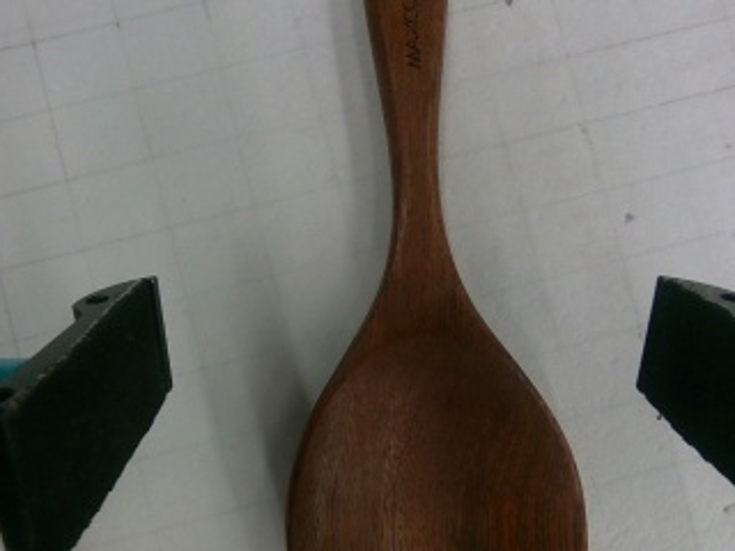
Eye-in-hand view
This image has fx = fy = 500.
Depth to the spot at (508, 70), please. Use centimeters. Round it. 14 cm.
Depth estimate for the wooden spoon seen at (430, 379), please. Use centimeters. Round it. 12 cm.
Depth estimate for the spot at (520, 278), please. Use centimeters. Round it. 14 cm.
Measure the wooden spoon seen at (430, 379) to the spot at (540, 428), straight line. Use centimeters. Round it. 3 cm.
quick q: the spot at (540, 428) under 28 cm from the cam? Yes.
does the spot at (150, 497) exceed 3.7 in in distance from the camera Yes.
